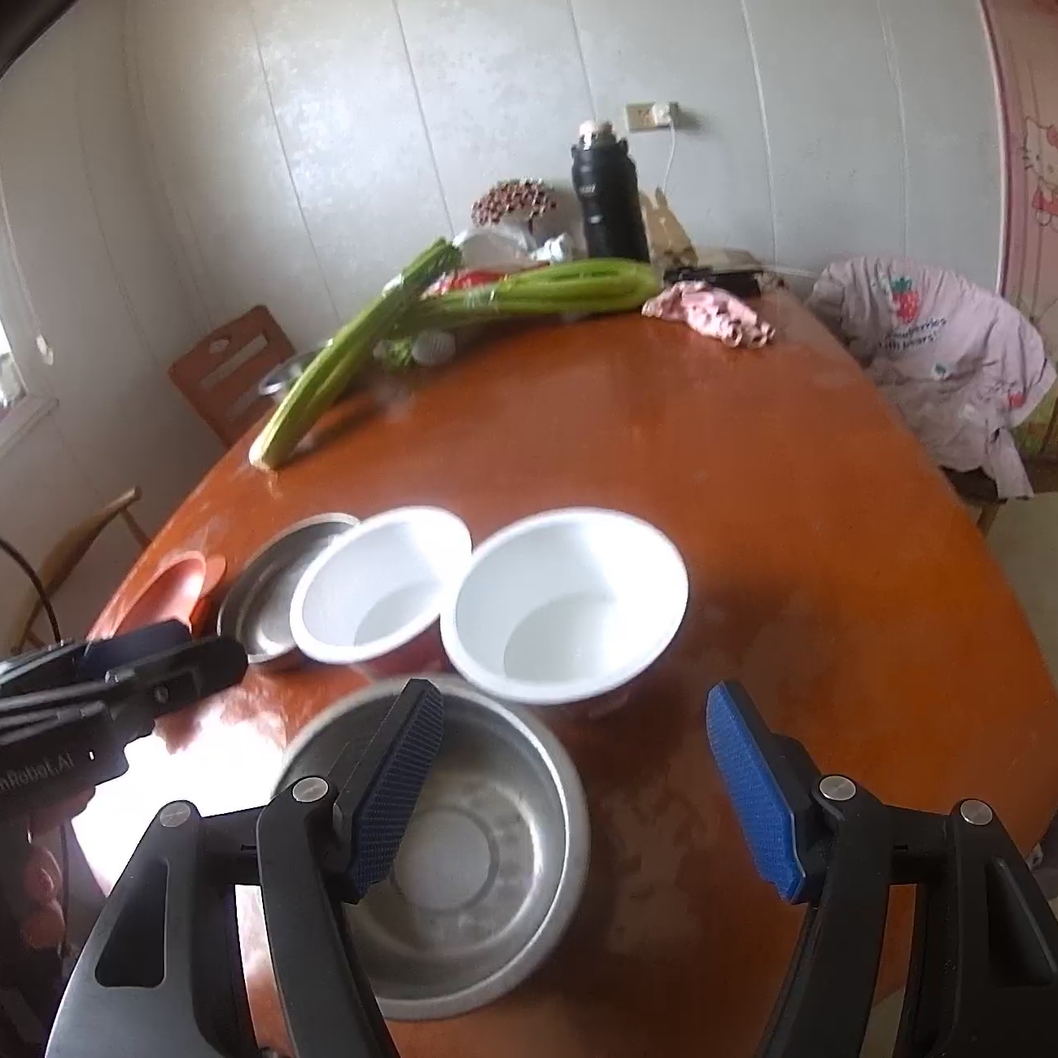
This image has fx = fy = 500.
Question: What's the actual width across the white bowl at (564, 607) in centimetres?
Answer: A grasp on the white bowl at (564, 607) requires a jaw opening of about 10.8 centimeters.

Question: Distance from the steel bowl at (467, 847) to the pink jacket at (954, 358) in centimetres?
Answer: From the pink jacket at (954, 358) to the steel bowl at (467, 847) it is 127.0 centimeters.

